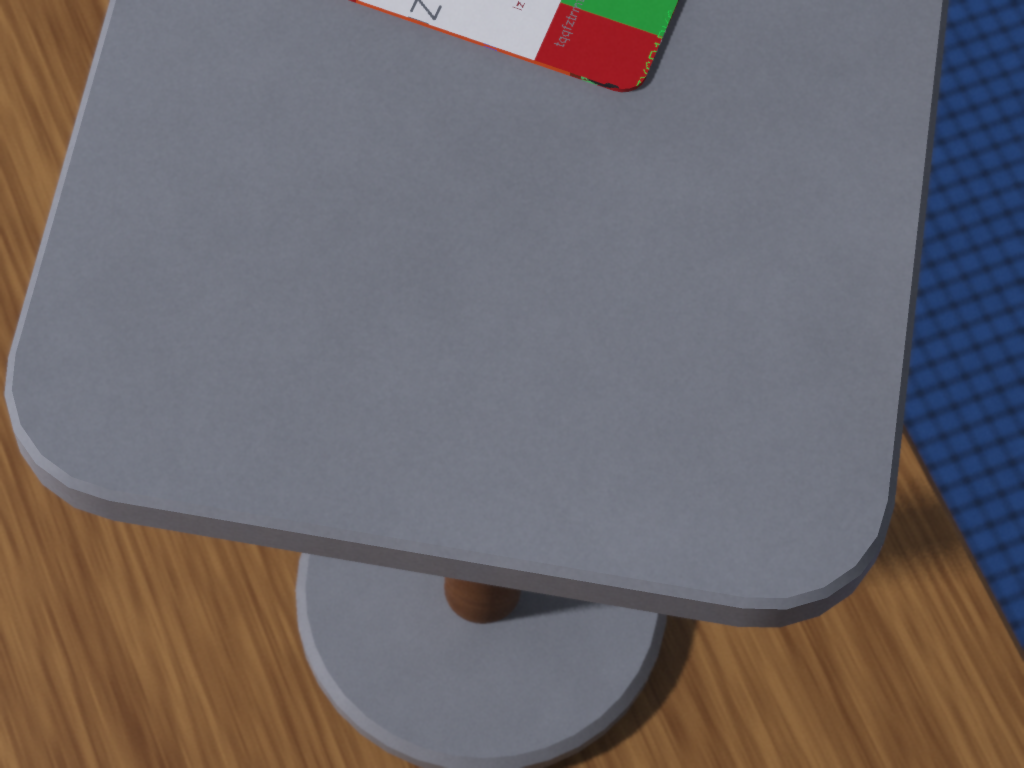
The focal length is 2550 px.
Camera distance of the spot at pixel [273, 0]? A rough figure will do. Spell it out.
thirteen inches

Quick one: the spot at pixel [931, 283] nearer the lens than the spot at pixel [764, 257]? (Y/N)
N

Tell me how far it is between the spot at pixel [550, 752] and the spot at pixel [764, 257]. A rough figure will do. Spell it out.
eight inches

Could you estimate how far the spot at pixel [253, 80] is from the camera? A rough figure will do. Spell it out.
thirteen inches

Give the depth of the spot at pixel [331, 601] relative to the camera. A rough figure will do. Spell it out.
twenty inches

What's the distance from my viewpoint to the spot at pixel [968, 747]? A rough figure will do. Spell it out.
twenty inches

